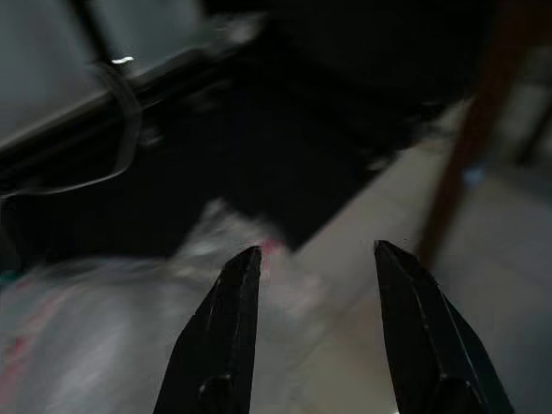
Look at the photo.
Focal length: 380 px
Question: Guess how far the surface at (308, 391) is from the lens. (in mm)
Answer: Around 791 millimeters.

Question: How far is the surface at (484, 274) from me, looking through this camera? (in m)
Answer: Around 0.894 meters.

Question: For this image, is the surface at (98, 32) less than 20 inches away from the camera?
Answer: Nope.

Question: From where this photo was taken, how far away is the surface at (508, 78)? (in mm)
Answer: Around 405 millimeters.

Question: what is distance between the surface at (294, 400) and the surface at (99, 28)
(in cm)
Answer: Around 102.7 centimeters.

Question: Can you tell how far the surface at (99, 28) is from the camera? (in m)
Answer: Around 1.033 meters.

